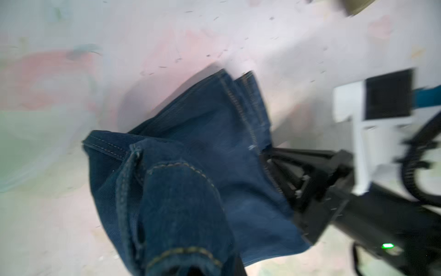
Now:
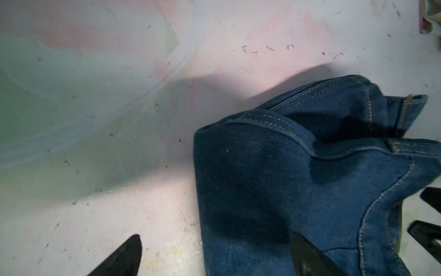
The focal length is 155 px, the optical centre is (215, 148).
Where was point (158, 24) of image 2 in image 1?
[83, 78]
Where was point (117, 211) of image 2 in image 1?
[81, 199]
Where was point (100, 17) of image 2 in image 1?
[50, 86]
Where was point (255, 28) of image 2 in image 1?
[148, 56]
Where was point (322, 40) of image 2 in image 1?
[205, 46]
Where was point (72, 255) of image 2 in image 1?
[62, 228]
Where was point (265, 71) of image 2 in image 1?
[162, 84]
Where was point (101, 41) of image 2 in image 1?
[53, 99]
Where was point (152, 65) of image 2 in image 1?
[84, 104]
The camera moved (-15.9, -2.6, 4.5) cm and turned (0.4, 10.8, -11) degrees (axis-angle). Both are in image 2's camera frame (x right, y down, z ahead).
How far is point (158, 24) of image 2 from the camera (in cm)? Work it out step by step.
In image 1: (83, 78)
Lens distortion: small, but non-square pixels can throw off triangulation
Depth ≈ 14.6 cm
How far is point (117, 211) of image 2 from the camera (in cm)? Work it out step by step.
In image 1: (81, 199)
Lens distortion: small
With the camera's turn undone = (81, 199) rotated by (-0.4, -10.8, 11) degrees = (9, 176)
Disparity in x = 9 − 117 = -108 px
Pixels from centre = 9 − 215 = -206 px
Depth = (focal length × move right − pixels from centre × move ahead) ÷ disparity = (155 × (-15.9) − (-206) × 4.5) ÷ (-108) = (-2464.5 − (-927)) ÷ (-108) = -1537.5 ÷ (-108) = 14.2 cm
